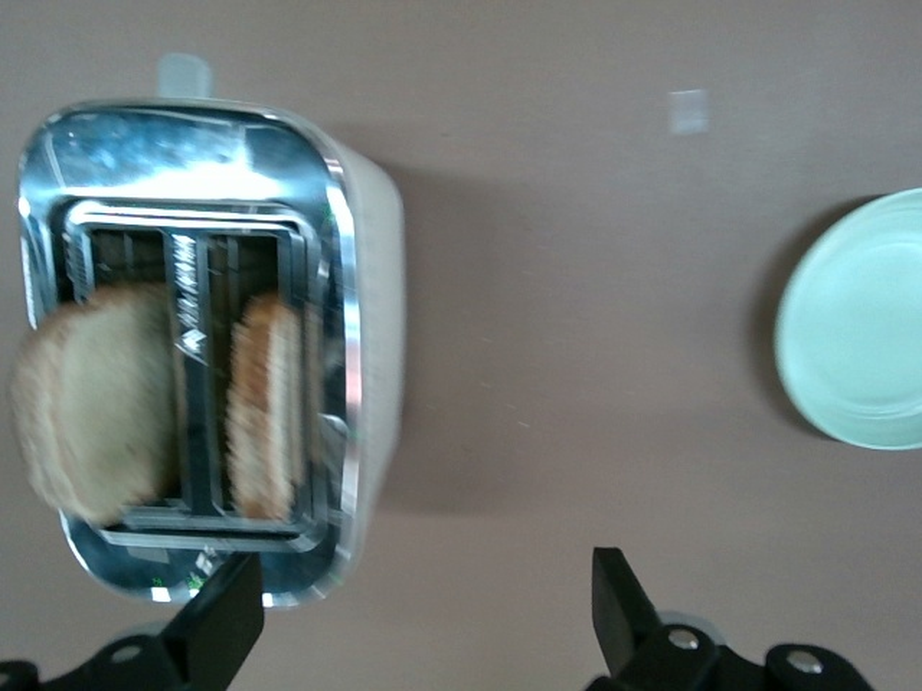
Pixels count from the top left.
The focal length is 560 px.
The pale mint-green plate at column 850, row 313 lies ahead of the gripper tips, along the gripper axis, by 0.267 metres.
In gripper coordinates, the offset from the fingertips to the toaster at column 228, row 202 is 0.092 metres left, 0.119 metres up and 0.085 metres forward.
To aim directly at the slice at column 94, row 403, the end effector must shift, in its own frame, up.
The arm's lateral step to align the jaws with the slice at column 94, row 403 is 0.147 metres left.
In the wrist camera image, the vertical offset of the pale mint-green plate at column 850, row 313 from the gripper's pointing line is 0.069 metres up.
